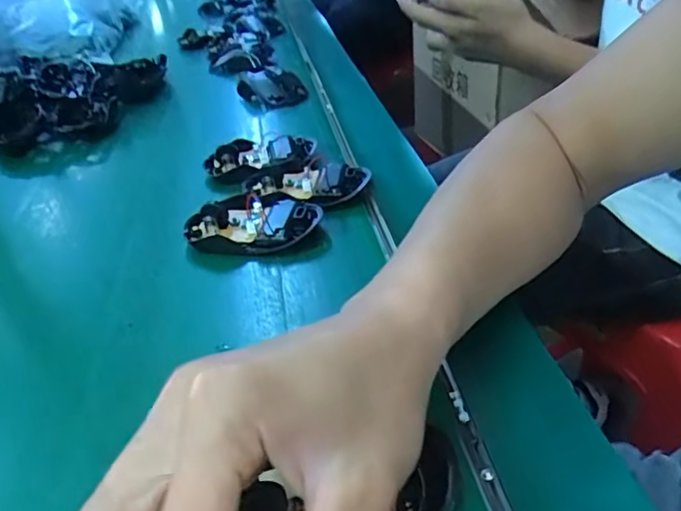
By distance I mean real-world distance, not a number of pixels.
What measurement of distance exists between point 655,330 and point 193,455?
667 mm

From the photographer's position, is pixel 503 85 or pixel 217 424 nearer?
pixel 217 424

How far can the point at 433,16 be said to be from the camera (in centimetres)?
57.4

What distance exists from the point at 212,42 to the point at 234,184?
1.635 ft

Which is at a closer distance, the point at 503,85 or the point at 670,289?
the point at 670,289

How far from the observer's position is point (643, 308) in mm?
679

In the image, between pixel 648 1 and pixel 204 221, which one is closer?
pixel 204 221

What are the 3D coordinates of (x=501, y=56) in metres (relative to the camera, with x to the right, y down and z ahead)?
(0.162, -0.200, 0.583)

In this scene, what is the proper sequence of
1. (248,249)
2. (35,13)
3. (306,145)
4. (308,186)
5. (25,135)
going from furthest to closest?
(35,13) → (25,135) → (306,145) → (308,186) → (248,249)

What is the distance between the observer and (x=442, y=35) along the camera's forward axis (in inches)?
24.03

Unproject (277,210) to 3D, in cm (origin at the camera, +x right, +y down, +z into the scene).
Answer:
(-4.5, -3.2, 40.7)

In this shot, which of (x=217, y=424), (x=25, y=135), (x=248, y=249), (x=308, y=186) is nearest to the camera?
(x=217, y=424)

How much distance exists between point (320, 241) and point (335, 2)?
5.248 ft

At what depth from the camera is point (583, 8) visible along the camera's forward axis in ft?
2.91

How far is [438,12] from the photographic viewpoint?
571 mm

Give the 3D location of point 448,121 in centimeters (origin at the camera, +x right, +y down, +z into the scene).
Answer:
(22.8, -28.3, 122.1)

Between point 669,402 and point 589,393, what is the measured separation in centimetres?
17.1

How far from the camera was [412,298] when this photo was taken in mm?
221

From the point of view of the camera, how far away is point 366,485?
0.17m

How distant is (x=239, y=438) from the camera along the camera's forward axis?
0.16 metres

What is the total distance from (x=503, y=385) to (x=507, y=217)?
196 millimetres

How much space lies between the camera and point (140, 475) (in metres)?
0.17

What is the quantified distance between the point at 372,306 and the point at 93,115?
1.746 feet
